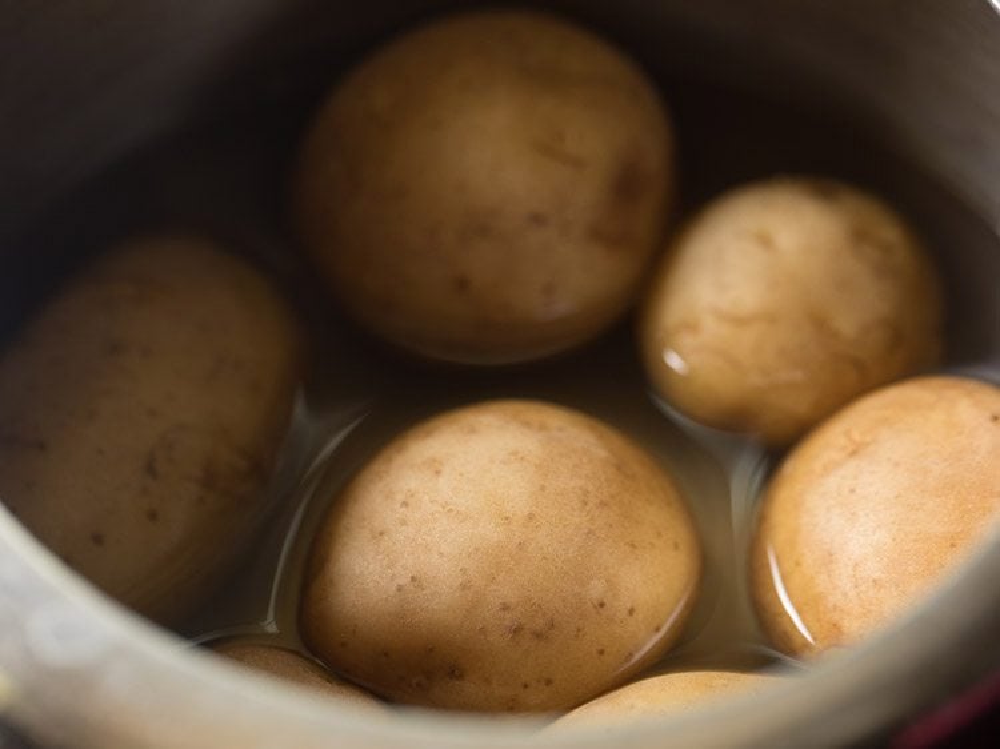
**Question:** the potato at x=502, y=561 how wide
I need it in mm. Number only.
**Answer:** 53

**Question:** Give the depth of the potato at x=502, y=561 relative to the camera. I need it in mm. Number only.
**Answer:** 363

